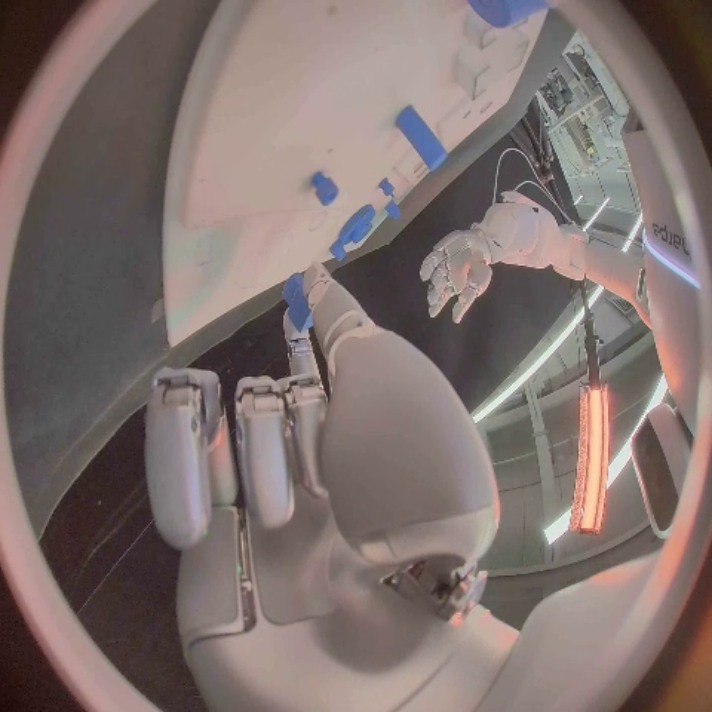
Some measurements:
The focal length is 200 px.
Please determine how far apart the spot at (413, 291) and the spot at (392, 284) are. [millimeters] 130 millimeters.
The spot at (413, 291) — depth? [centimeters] 108 centimeters.
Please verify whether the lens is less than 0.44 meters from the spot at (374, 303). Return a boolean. False
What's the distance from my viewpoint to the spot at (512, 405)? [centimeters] 249 centimeters.
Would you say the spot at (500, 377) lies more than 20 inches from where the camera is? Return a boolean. True
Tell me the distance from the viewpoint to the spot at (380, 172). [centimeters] 17 centimeters.
